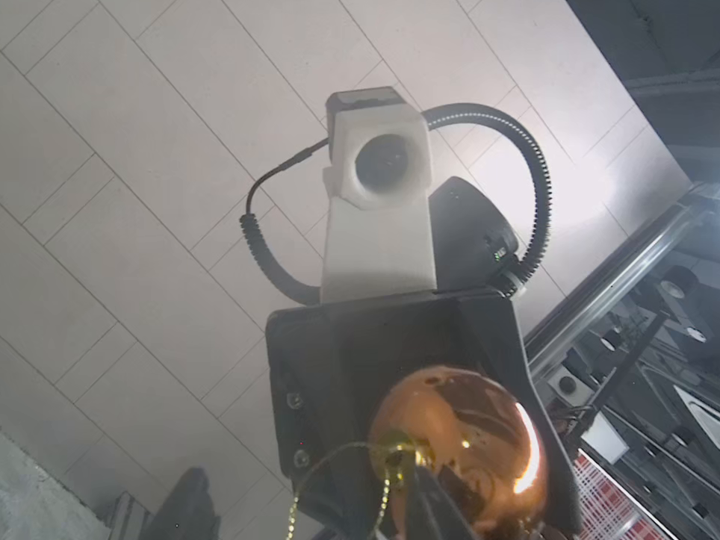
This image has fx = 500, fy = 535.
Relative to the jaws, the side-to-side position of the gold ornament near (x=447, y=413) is 3.5 centimeters right.
